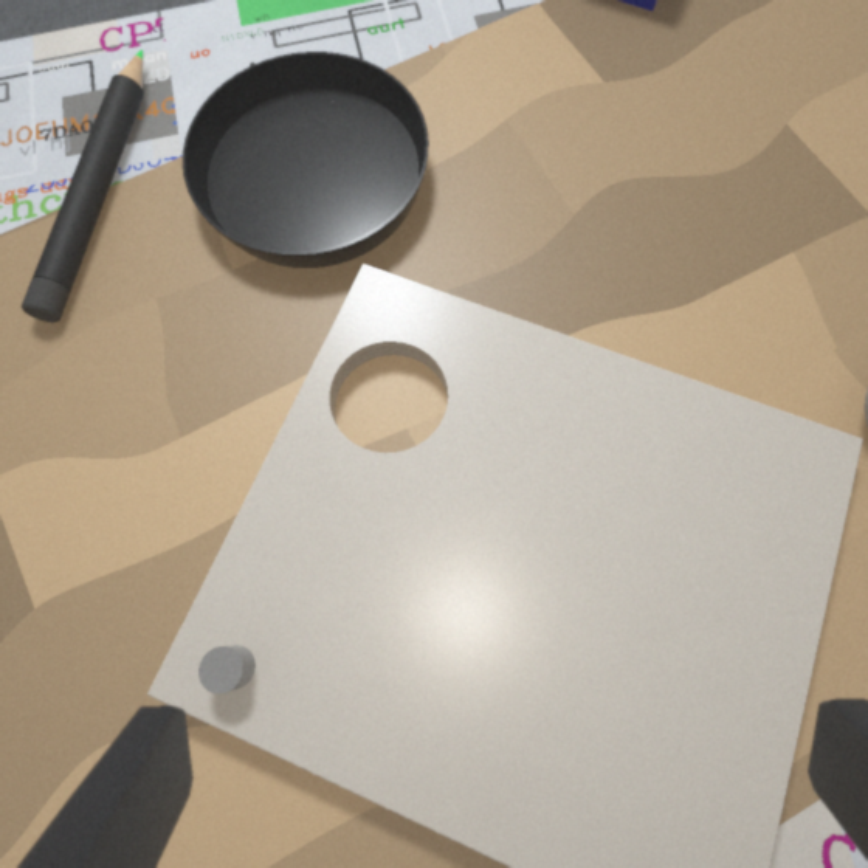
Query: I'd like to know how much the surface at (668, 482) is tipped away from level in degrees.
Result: 0 deg
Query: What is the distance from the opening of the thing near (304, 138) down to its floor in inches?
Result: 0.6 in
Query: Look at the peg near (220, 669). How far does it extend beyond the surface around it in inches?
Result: 0.5 in
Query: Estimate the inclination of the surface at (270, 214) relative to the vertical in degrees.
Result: 90 deg
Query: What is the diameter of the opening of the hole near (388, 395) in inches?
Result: 1.7 in
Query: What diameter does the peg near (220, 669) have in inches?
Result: 0.5 in
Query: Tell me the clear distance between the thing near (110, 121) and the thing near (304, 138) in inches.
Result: 1.4 in
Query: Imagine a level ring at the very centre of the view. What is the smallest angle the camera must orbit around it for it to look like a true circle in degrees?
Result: 17 deg
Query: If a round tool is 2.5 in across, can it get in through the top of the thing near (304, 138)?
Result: yes
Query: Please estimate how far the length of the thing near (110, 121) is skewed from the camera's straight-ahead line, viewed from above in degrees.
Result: 13 deg
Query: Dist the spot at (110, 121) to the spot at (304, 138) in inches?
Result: 3.3 in
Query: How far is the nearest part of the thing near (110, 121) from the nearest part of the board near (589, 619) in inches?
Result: 4.2 in
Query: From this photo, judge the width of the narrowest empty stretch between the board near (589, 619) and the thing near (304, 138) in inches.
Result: 0.3 in
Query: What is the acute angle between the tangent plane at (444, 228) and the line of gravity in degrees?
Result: 90 deg
